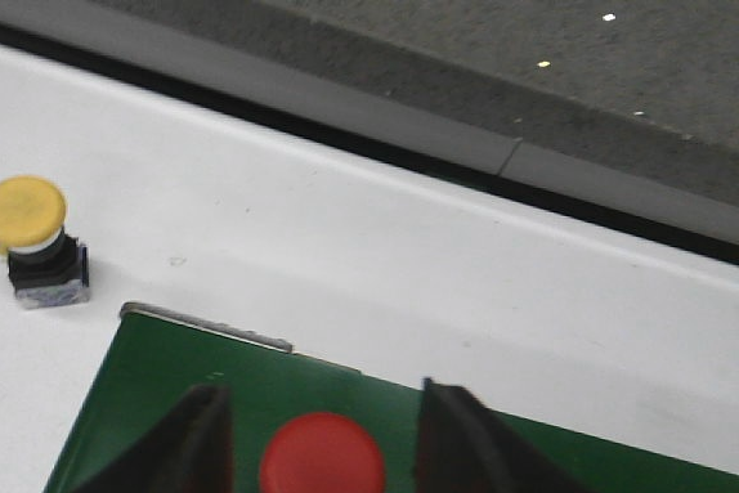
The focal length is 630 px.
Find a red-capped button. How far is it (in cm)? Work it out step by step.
Pixel: (322, 464)
Edge pixels: (259, 477), (384, 477)
Apparent span = 384 - 259 = 125 px
True span ≈ 4.5 cm
Depth = focal length × true span / apparent span = 630 × 4.5 / 125 = 22.7 cm
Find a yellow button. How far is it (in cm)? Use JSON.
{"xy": [22, 211], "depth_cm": 29.1}
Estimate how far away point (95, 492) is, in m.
0.079
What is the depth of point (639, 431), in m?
0.366
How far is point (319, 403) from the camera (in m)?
0.274
